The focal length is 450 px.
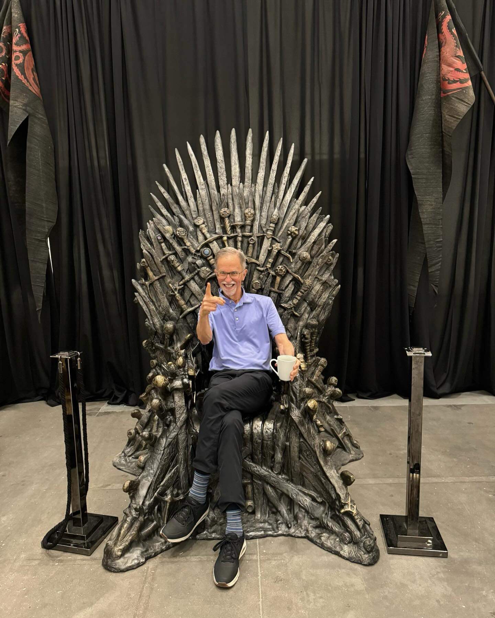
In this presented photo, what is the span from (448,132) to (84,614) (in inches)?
141

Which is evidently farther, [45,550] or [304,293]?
[304,293]

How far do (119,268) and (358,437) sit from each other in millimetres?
2279

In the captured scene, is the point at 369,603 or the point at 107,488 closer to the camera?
the point at 369,603

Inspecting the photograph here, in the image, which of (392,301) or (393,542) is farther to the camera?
(392,301)

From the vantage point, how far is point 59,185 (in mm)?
3586

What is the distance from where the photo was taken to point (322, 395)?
3.04 meters

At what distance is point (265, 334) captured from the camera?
7.93 feet

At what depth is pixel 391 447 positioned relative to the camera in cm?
305

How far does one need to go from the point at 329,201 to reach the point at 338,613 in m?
2.84

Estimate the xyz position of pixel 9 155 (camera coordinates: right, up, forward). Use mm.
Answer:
(-1866, 1207, 3516)

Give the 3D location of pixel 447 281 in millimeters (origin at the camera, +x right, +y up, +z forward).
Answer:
(1693, 234, 3797)

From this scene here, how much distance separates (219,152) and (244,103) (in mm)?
753

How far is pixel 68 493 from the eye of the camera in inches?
82.3

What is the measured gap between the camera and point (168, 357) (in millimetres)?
2615

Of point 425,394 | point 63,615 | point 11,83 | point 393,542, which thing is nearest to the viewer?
point 63,615

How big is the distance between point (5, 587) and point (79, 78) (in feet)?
11.1

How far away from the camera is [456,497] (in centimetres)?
247

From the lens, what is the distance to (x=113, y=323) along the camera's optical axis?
147 inches

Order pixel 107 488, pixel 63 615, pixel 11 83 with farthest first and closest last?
pixel 11 83
pixel 107 488
pixel 63 615

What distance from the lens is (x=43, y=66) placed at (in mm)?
3510

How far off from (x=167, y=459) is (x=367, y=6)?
3467 mm

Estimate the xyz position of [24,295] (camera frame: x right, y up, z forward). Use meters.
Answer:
(-1.87, 0.12, 3.77)
